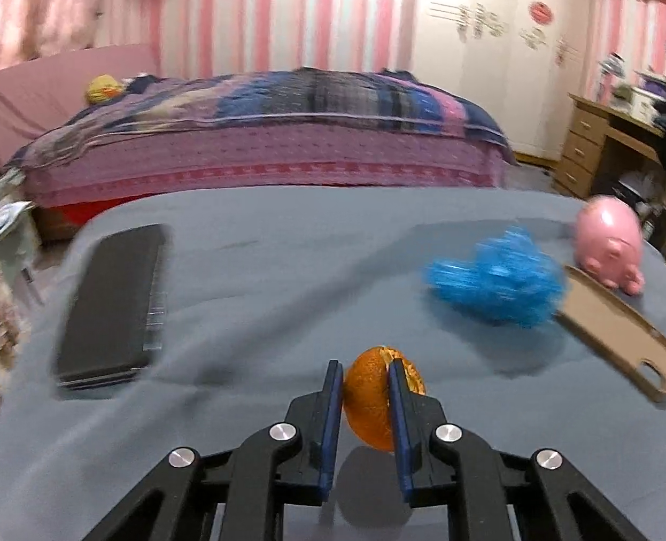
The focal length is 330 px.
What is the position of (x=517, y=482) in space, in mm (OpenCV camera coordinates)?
(40, 48, 54)

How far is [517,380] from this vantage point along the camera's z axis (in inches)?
6.63

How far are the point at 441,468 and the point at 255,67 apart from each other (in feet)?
10.367

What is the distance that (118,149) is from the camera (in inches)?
38.34

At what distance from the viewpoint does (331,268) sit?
232 mm

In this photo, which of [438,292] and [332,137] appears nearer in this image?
[438,292]

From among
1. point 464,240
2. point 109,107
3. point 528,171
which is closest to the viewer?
point 464,240

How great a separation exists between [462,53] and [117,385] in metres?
2.663

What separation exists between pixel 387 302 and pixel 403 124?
93.3 centimetres

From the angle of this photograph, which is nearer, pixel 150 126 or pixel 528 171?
pixel 150 126

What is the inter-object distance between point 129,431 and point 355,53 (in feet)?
10.114

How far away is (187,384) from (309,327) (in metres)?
0.081

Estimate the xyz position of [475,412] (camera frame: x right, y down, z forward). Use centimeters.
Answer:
(7.6, 7.6, 15.4)

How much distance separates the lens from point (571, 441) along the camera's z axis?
0.130m

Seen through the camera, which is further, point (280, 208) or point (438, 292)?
point (280, 208)

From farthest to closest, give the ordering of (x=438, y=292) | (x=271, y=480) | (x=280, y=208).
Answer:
(x=280, y=208) → (x=438, y=292) → (x=271, y=480)

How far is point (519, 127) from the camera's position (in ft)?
7.357

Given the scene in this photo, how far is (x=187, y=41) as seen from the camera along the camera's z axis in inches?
89.37

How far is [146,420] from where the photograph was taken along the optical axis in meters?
0.136

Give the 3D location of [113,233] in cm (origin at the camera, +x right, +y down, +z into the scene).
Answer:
(-20.6, -3.7, 25.8)

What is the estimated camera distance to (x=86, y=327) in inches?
6.93

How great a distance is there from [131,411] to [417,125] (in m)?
1.080

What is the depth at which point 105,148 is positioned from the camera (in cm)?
96.1
